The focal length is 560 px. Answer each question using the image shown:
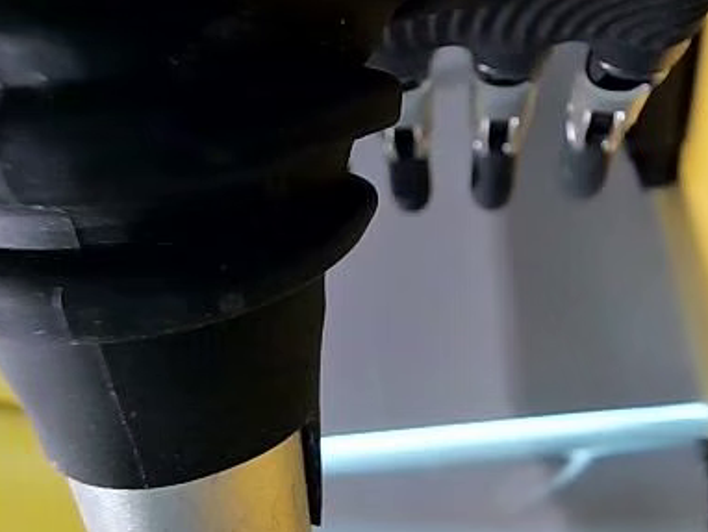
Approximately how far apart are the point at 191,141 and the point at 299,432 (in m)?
0.05

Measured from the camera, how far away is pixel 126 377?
0.252ft

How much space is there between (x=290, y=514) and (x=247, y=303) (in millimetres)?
46

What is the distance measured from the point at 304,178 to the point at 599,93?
116mm

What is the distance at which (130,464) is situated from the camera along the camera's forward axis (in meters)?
0.08

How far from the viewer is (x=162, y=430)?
0.266 feet

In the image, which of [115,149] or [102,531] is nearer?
[115,149]

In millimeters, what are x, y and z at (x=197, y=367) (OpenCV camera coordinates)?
(-20, 14, 76)

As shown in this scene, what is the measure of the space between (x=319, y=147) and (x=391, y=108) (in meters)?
0.02

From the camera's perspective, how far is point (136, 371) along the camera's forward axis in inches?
3.01

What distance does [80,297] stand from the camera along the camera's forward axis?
0.07 meters

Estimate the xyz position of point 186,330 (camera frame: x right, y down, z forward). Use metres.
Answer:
(-0.021, 0.008, 0.072)

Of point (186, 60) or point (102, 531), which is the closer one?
point (186, 60)

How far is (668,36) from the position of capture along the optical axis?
0.11 m

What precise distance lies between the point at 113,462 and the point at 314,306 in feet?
0.12

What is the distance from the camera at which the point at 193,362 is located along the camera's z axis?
76 millimetres

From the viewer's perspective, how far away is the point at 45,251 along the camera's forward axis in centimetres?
6.9

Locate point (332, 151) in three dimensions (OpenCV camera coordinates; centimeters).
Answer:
(-0.3, -1.4, 7.0)

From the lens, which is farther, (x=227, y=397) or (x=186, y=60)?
(x=227, y=397)

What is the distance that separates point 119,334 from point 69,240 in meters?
0.01

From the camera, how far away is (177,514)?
0.286ft
